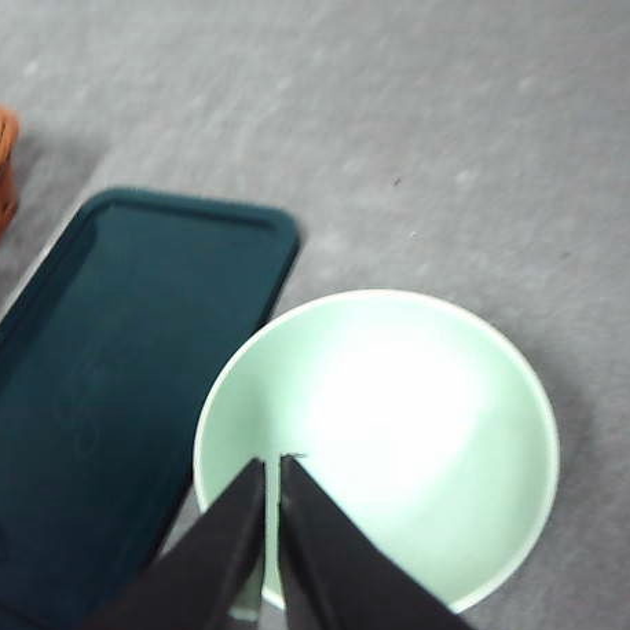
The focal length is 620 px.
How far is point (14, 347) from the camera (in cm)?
37.7
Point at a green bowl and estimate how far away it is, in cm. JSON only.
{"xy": [410, 406], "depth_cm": 30.3}
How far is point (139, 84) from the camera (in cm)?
50.8
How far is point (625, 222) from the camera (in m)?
0.326
